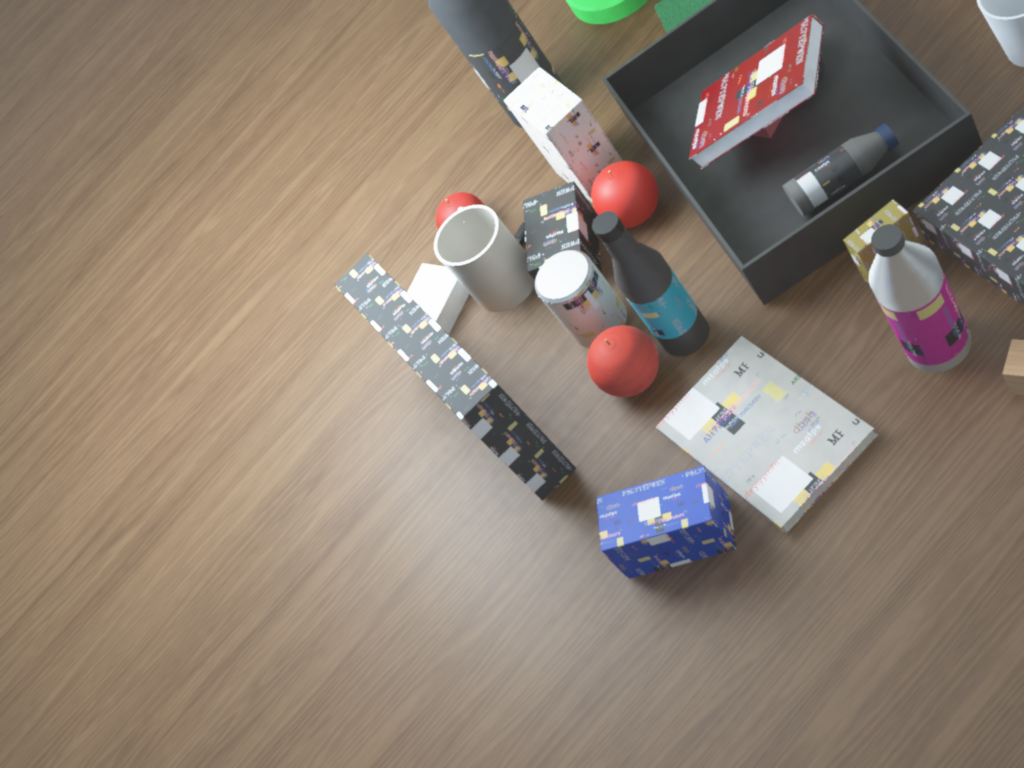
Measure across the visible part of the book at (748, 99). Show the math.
True size: about 18.6 cm
Edges: (693, 138), (820, 49)
Size in the image = sqrt((820 - 693)^2 + (138 - 49)^2) = 155 px
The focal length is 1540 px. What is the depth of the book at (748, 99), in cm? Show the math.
Depth = focal length * true size / size in the image = 1540 * 18.6 / 155 = 184.8 cm
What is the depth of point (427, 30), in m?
2.330
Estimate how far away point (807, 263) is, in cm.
175.4
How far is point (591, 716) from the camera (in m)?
1.612
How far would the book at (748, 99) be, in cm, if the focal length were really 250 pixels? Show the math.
Depth = focal length * true size / size in the image = 250 * 18.6 / 155 = 30.0 cm
